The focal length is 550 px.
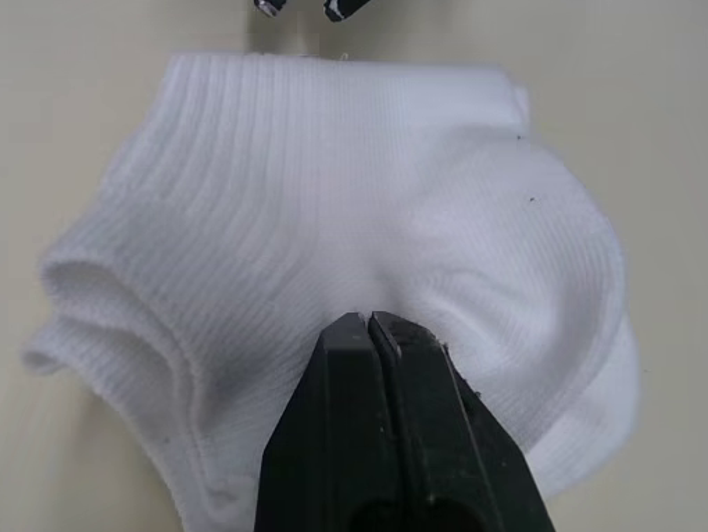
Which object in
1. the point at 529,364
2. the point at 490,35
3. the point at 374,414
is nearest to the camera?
the point at 374,414

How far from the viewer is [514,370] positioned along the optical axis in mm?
91

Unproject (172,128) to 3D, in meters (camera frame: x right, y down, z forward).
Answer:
(-0.029, -0.022, 0.087)

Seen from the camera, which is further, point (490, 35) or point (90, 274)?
point (490, 35)

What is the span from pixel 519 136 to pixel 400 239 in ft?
0.120

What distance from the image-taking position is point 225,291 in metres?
0.082

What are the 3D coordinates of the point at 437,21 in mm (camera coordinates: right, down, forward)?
(27, -79, 179)

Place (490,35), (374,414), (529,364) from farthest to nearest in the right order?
(490,35) → (529,364) → (374,414)

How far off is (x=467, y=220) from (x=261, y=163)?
39 mm

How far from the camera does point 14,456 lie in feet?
0.369

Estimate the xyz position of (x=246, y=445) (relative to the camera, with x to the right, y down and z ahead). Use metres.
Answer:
(-0.016, 0.027, 0.081)

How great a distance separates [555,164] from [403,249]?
0.112 ft

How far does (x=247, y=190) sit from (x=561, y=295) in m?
0.056

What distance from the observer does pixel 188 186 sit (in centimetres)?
8.4

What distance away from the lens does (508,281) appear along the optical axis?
9.8cm

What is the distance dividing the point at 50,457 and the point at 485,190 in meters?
0.104

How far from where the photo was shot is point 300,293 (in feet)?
0.299

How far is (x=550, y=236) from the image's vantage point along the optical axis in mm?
100

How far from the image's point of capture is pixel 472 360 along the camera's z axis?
0.092 m

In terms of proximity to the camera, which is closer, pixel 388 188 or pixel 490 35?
pixel 388 188

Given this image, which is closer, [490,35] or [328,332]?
[328,332]

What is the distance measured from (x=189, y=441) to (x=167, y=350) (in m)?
0.016

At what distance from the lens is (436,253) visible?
0.333 ft
